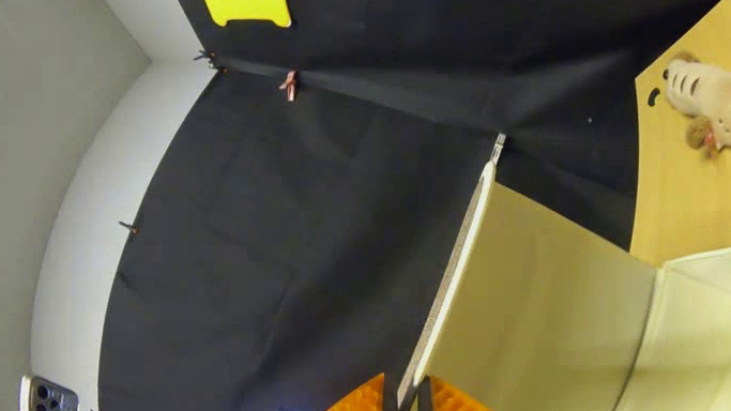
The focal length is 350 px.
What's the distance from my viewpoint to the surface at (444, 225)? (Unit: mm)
903 millimetres
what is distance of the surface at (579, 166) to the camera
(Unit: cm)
85.6 centimetres
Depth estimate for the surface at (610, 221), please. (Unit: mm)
804 millimetres
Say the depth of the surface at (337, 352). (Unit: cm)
83.0 centimetres
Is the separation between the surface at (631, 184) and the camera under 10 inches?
no
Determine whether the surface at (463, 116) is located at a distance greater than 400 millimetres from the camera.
yes
